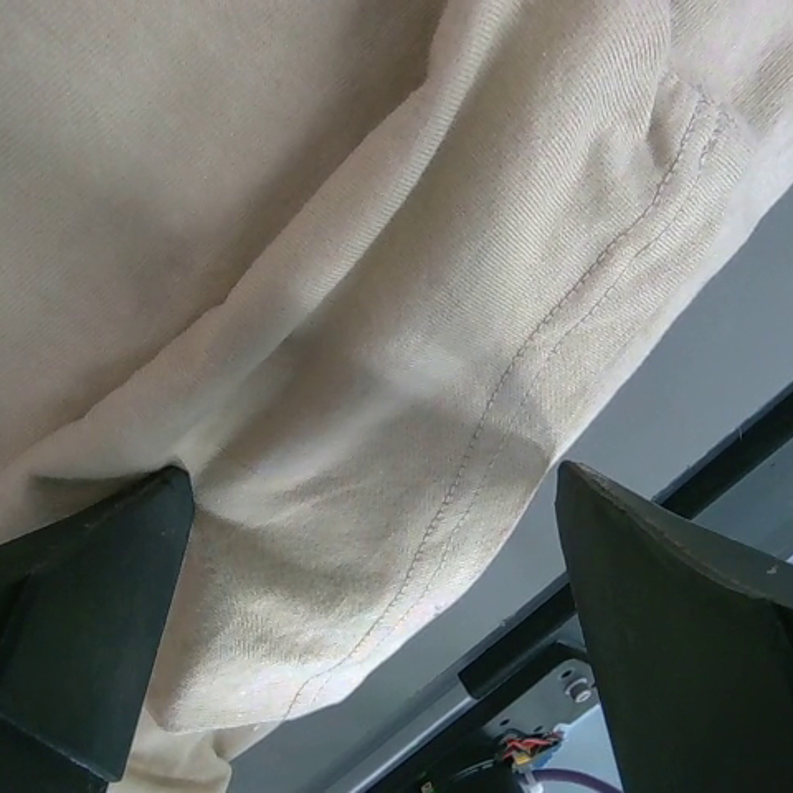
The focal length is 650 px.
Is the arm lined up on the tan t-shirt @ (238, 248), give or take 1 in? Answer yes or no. No
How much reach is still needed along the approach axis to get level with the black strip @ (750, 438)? 3.4 in
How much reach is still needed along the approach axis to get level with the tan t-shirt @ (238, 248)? 0.7 in
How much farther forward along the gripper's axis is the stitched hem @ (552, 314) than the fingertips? 0.8 in
